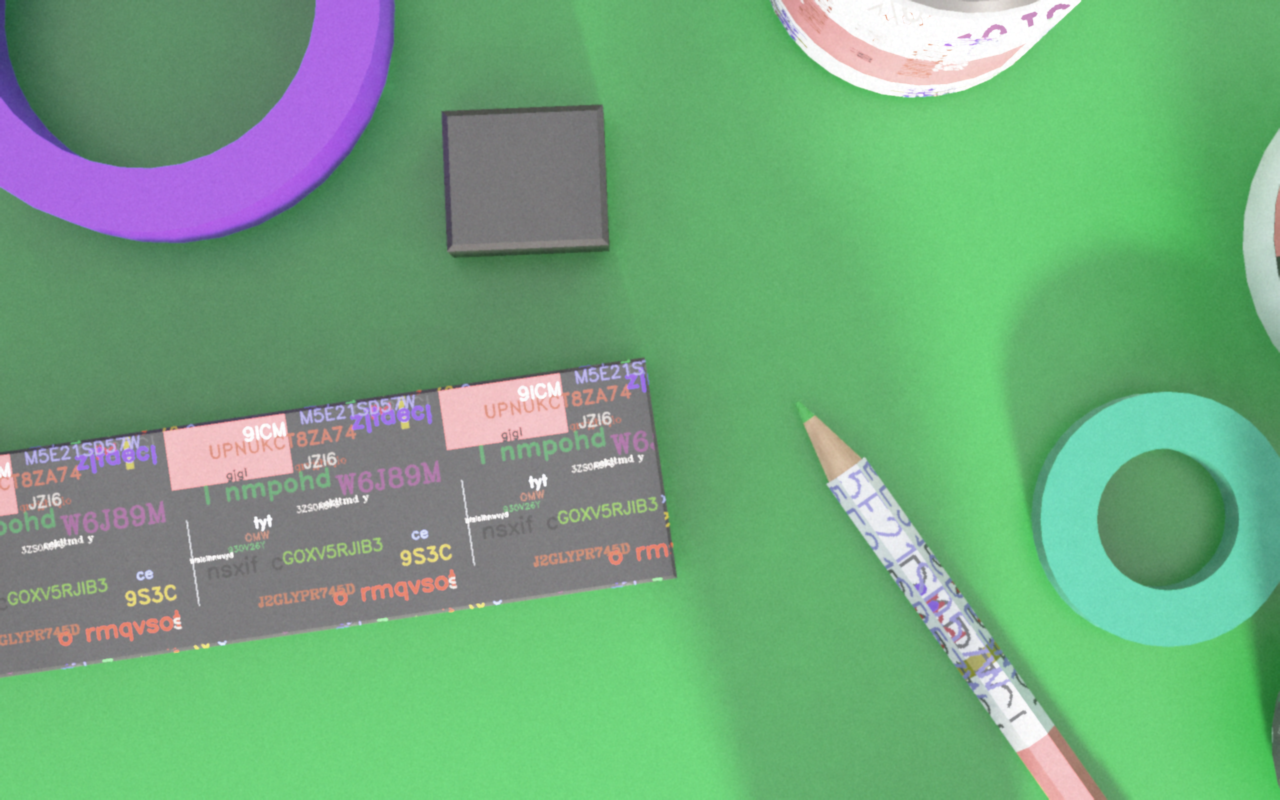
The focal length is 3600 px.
Can you tell if the surface at (1225, 780) is more than 180 cm away from the camera? Answer: nope
Checking: how far is the block @ (525, 181) from my camera right now? Answer: 79.4 cm
The block @ (525, 181) to the surface at (665, 193), how far? Answer: 4.6 cm
I'd like the distance from the camera to the surface at (665, 193). Answer: 82.8 cm
